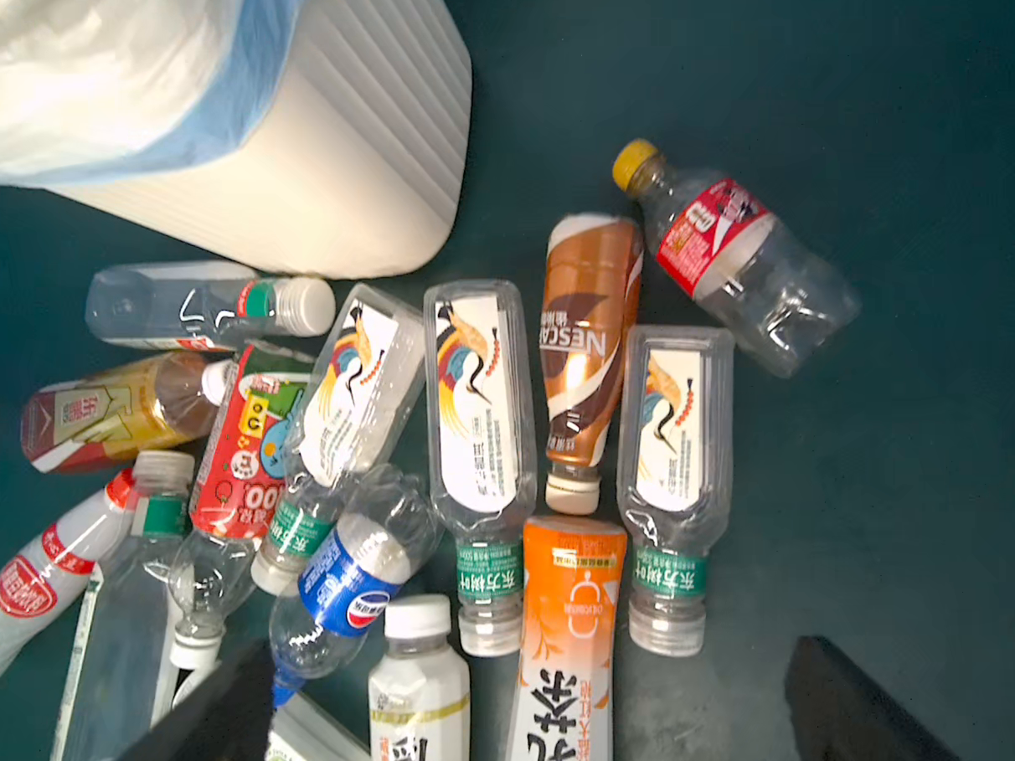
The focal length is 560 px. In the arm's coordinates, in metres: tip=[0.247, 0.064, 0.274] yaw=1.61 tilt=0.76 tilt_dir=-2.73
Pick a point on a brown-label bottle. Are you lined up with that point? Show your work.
Brown-label bottle: at (597, 249)
Spot straight below the gripper: (654, 546)
Offset right in the image ≈ -0.021 m
Offset up in the image ≈ 0.154 m
Image right, in the arm's axes = (cos(yaw), sin(yaw)) = (cos(1.61), sin(1.61)) = (-0.039, 0.999)
Image up, in the arm's axes = (-sin(yaw), cos(yaw)) = (-0.999, -0.039)
Move = offset right × image right + offset up × image up = -0.021 × (-0.039, 0.999) + 0.154 × (-0.999, -0.039) = (-0.153, -0.027) m
Goal = tip + move = (0.247, 0.064) + (-0.153, -0.027) = (0.094, 0.037) m
Length of the move = √((-0.153)² + (-0.027)²) = 0.155 m
Lined up (within 0.02 m)? 0.155 ≥ 0.02, so no
